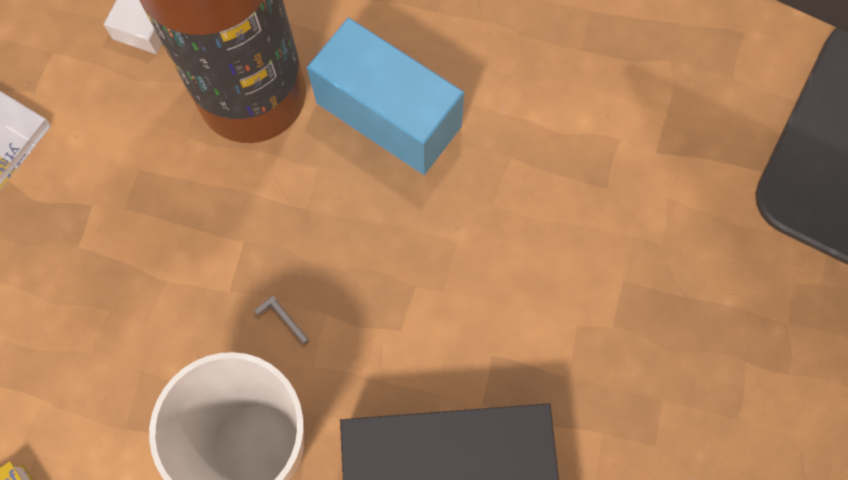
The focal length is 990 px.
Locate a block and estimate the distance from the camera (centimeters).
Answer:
(386, 95), 62.1 centimeters

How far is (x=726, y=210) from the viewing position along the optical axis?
0.656 meters

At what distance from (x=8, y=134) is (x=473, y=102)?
1.035 feet

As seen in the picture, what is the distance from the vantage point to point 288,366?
2.059 feet

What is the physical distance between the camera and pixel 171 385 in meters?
0.524

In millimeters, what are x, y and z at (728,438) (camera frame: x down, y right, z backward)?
(123, 189, -612)

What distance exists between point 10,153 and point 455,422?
1.147 feet

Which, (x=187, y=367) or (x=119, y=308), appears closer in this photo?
(x=187, y=367)

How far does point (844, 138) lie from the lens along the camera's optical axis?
25.98 inches

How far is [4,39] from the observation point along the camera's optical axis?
27.49 inches

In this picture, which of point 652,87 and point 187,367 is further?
point 652,87

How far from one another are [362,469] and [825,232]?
33.5cm

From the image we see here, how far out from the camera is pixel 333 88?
2.069ft

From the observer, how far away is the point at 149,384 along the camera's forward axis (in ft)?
2.051

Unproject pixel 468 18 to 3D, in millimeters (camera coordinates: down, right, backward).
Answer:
(-157, 32, -700)

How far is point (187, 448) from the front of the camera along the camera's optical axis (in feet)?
1.834

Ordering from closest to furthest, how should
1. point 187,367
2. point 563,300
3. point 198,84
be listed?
point 187,367 < point 198,84 < point 563,300

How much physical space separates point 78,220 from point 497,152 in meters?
0.285
